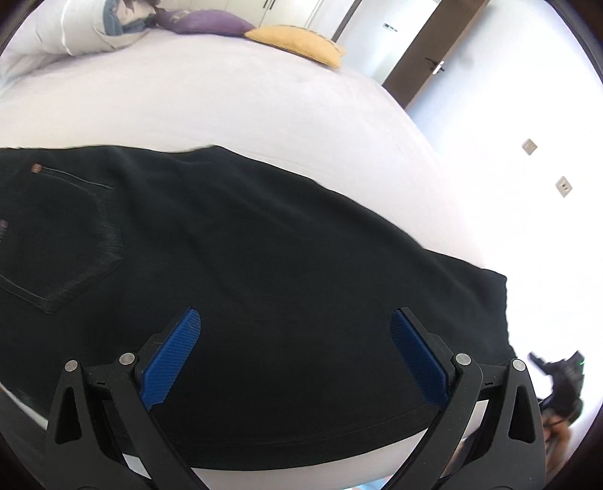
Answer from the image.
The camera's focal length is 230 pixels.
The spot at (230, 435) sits 9.5 cm from the camera.
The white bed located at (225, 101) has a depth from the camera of 29.0 cm.
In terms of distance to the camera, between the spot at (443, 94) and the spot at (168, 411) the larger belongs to the spot at (443, 94).
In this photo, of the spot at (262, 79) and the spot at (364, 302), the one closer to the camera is the spot at (364, 302).
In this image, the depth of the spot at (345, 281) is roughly 19.1 cm.
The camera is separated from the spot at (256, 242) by 17.7 cm.
